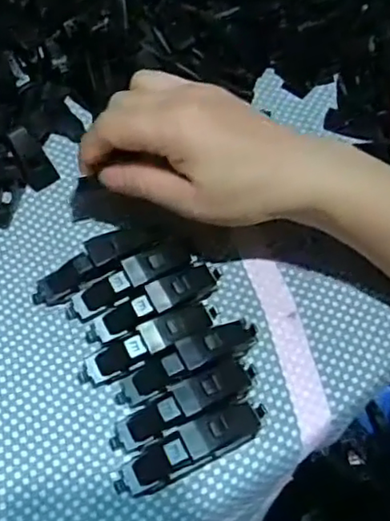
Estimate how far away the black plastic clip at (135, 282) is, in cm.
35.0
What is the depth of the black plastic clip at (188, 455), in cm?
30.5
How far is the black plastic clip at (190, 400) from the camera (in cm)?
31.5
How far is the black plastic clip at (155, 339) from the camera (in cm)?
33.2
